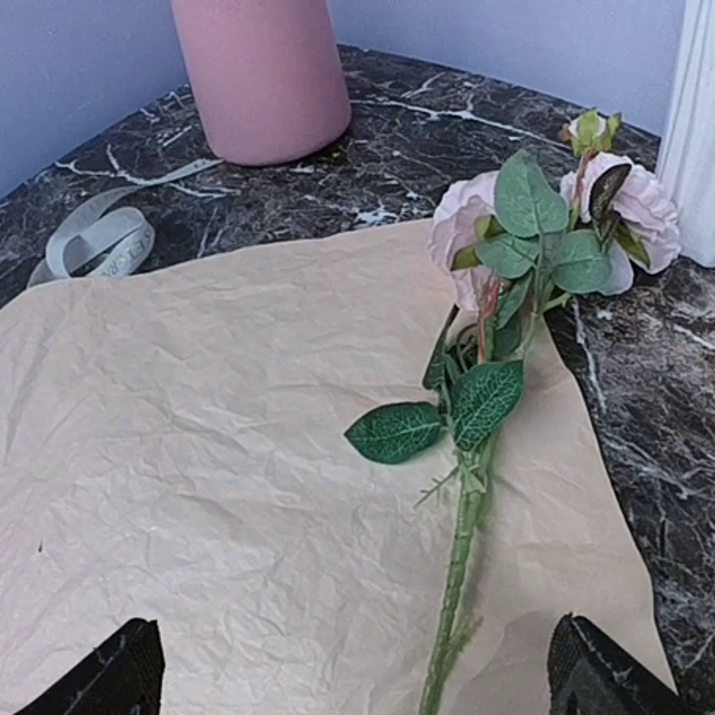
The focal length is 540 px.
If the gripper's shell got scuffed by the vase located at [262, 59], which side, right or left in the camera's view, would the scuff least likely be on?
Right.
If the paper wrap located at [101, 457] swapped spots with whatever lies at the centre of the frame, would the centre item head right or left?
Left.
